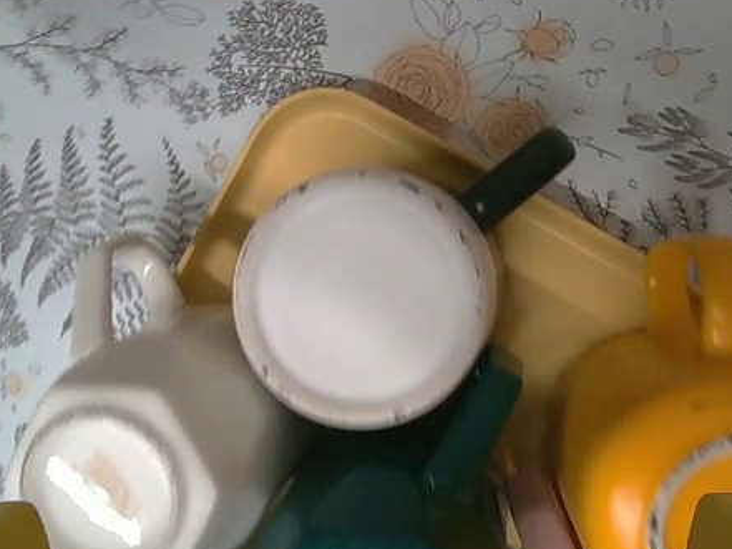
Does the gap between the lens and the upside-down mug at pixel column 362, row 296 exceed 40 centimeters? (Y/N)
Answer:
N
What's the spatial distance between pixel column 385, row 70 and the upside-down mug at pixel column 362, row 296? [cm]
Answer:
13.8 centimeters
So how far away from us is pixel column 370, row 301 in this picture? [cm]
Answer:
16.9 centimeters
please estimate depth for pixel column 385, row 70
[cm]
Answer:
27.2 centimeters
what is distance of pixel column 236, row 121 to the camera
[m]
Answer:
0.282 meters
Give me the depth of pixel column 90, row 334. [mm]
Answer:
203 millimeters
